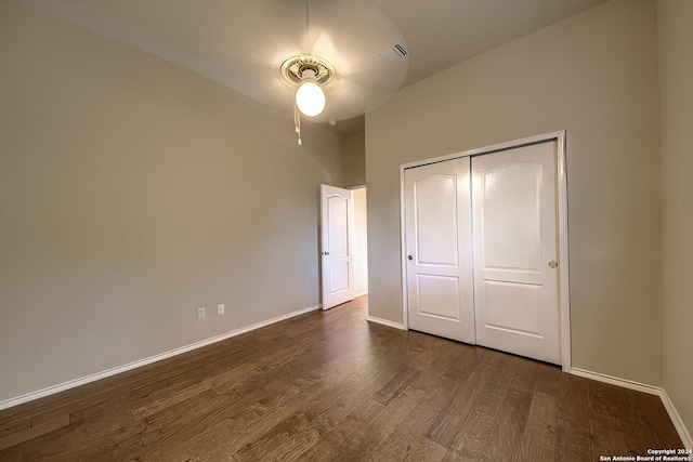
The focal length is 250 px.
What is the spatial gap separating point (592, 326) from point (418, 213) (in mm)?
1864

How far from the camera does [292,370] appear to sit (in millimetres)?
2328

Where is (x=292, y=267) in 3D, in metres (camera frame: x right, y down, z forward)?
(-0.84, 0.57, 3.87)

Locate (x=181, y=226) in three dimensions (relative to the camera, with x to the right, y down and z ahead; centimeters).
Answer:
(-182, -5, 274)

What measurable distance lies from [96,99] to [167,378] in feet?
8.58

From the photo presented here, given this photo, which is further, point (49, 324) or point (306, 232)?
point (306, 232)

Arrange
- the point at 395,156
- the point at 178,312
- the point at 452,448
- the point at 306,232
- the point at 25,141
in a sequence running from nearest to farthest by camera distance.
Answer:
the point at 452,448 → the point at 25,141 → the point at 178,312 → the point at 395,156 → the point at 306,232

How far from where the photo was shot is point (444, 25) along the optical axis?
226 cm

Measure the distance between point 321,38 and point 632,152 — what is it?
2.75 meters

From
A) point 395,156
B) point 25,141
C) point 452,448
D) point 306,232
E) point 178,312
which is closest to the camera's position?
point 452,448

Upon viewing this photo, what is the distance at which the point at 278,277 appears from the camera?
3.67 meters

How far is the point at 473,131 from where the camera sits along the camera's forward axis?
2682mm

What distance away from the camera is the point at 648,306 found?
6.18ft

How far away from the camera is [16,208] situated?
1.92 m

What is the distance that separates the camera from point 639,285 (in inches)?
75.2

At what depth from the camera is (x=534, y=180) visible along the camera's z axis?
2.36 m

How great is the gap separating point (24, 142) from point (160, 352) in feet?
7.04

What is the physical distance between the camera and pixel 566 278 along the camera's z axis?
2170 mm

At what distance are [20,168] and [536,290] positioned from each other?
450 centimetres

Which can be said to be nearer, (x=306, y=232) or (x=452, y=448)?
(x=452, y=448)

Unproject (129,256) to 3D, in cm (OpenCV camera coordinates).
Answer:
(-210, 25, 240)

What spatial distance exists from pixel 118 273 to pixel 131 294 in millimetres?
240

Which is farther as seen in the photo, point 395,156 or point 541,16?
point 395,156
